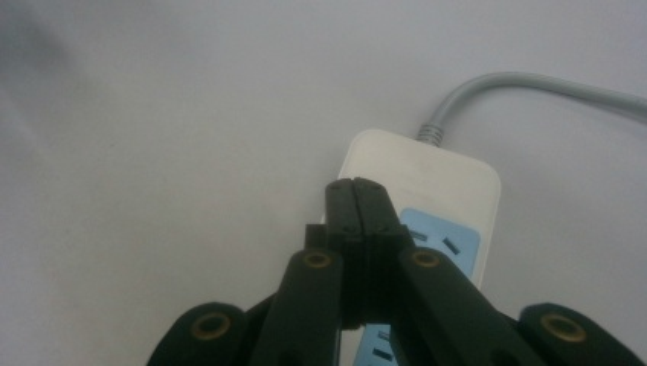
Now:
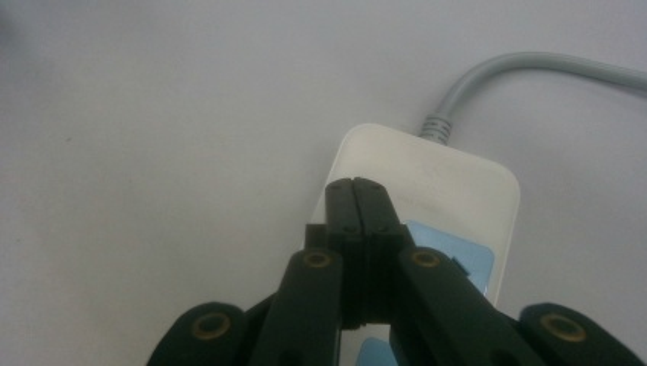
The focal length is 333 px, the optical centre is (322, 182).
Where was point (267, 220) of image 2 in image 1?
[285, 213]
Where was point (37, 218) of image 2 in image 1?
[84, 212]
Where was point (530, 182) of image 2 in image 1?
[512, 181]
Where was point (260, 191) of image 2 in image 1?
[278, 189]
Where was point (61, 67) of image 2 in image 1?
[105, 84]
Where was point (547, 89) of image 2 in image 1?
[525, 102]
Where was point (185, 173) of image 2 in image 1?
[213, 173]
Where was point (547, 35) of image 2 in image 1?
[524, 58]
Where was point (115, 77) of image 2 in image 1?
[152, 92]
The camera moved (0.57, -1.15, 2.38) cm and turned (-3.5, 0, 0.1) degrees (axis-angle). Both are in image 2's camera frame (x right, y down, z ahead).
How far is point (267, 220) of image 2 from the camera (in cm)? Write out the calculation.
In image 1: (285, 213)
Lens distortion: small
Corrected for the turn = (285, 213) rotated by (3.5, 0, -0.1) degrees = (285, 193)
Shift in y = 193 - 220 = -27 px
Pixels from centre = 193 - 182 = 11 px
Depth = (focal length * move down - pixels from centre * move ahead) / shift = (333 * (-1.15) - 11 * 2.38) / (-27) = (-382.95 - 26.18) / (-27) = -409.13 / (-27) = 15.2 cm
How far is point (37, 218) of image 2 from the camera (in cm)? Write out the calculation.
In image 1: (84, 212)
Lens distortion: small
Corrected for the turn = (84, 212) rotated by (3.5, 0, -0.1) degrees = (85, 192)
Shift in x = 85 - 37 = 48 px
Pixels from centre = 85 - 322 = -237 px
Depth = (focal length * move right - pixels from centre * move ahead) / shift = (333 * 0.57 - (-237) * 2.38) / 48 = (189.81 - (-564.06)) / 48 = 753.87 / 48 = 15.7 cm
